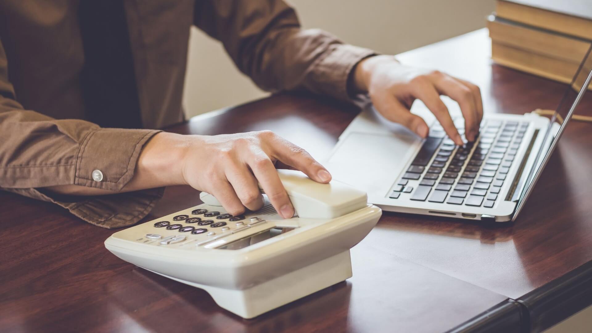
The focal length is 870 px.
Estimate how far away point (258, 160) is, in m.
0.821
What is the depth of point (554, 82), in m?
1.279
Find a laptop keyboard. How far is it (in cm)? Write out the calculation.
Location: (462, 165)
Endpoints: (389, 196), (527, 127)
Apparent size = √((527 - 389)² + (196 - 127)²) = 154 px
Physical size ≈ 17.4 cm
Distance from the camera = focal length · physical size / apparent size = 870 · 17.4 / 154 = 98.3 cm
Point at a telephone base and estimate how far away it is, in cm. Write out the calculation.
Location: (279, 287)
Endpoints: (148, 269), (350, 269)
Apparent size = 350 - 148 = 202 px
Physical size ≈ 17.7 cm
Distance from the camera = focal length · physical size / apparent size = 870 · 17.7 / 202 = 76.2 cm
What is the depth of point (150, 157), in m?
0.920
